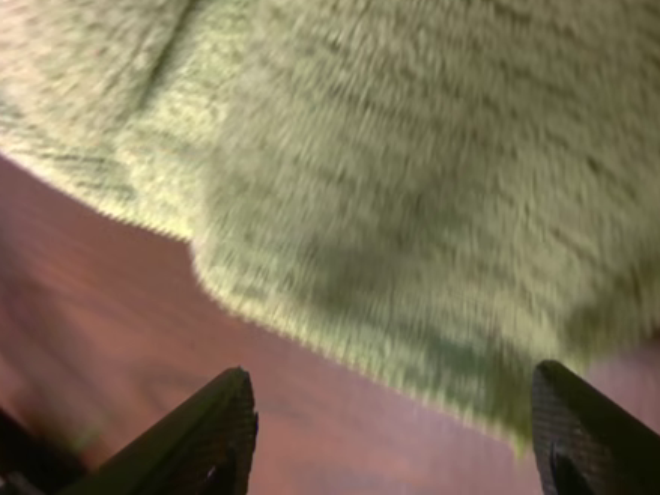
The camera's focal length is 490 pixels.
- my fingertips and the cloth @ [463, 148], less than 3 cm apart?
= no
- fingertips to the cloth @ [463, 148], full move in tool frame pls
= 1.5 cm right, 4.6 cm up and 1.7 cm forward
